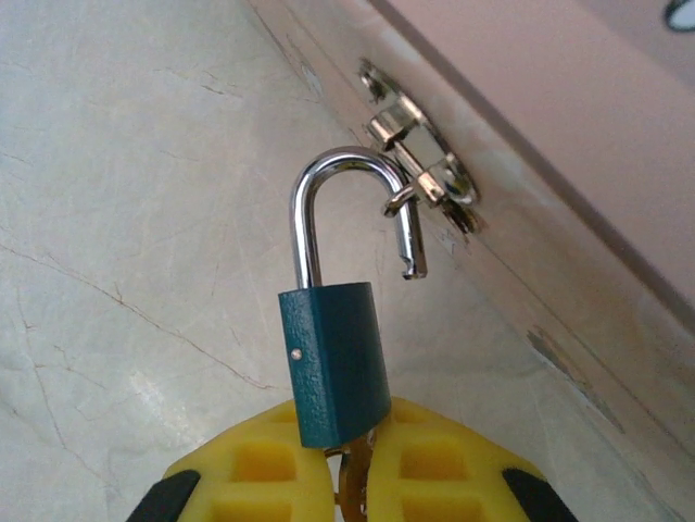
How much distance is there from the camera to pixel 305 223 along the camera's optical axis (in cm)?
7.2

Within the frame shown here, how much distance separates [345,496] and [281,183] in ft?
0.311

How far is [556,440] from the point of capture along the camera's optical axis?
0.109 meters

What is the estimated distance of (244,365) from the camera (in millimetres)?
131

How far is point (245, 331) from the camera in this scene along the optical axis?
133 mm

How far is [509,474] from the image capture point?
6.1 cm

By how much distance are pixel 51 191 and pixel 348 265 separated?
0.119 meters

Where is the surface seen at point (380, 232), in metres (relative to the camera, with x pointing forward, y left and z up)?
(0.128, -0.011, 0.009)

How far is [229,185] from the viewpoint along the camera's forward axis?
0.142 meters

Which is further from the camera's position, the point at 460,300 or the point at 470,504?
the point at 460,300

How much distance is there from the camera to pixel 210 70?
152 millimetres

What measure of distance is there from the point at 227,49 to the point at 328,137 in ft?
0.175

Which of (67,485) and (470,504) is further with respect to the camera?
(67,485)

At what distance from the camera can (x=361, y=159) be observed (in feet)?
0.230

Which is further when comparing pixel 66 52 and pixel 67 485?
pixel 66 52

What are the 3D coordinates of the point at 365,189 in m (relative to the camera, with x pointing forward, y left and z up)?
(0.131, -0.007, 0.022)

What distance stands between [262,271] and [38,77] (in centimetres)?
12.9

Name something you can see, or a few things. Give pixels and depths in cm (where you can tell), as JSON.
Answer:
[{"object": "pink tin", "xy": [565, 140]}, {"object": "metal hasp", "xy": [425, 163], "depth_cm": 6.2}, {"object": "padlock", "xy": [330, 363], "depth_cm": 6.6}, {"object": "key", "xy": [353, 479]}]
